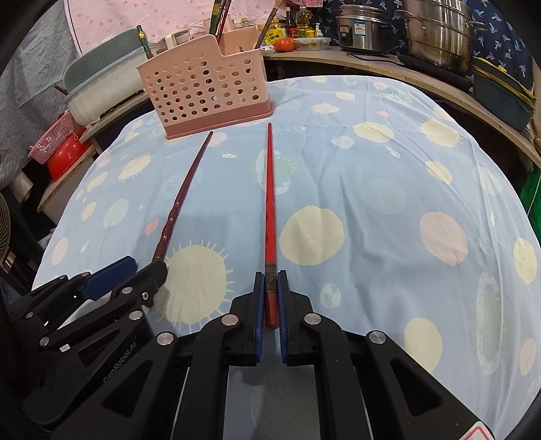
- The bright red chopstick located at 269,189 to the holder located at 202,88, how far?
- roughly 20.0 cm
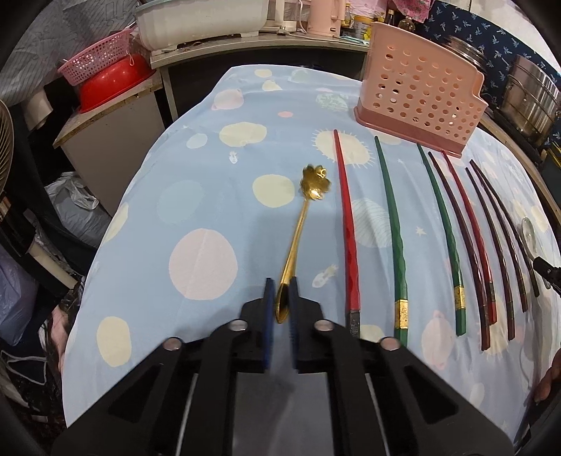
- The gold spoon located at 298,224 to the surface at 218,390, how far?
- roughly 12.2 cm
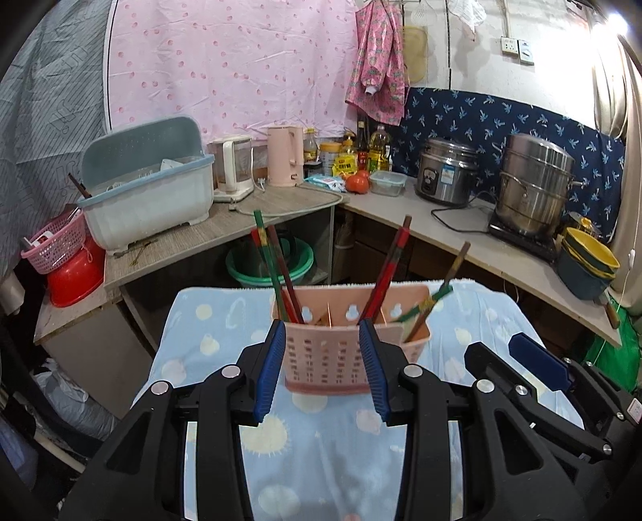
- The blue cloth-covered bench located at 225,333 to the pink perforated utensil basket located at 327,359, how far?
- roughly 21.7 cm
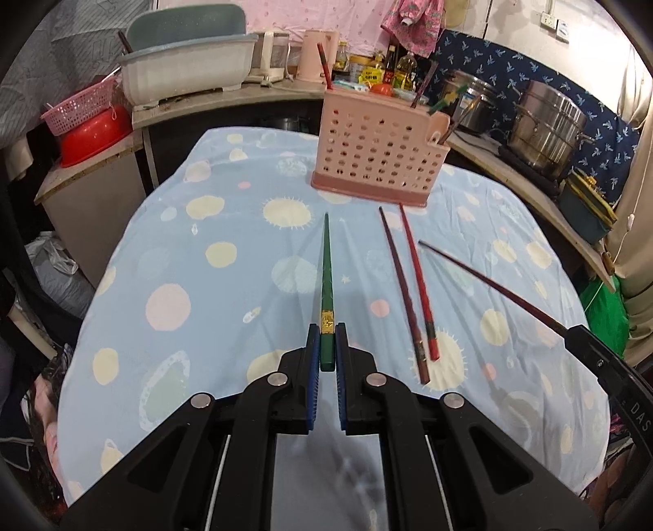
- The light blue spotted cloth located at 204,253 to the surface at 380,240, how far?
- roughly 20.4 cm
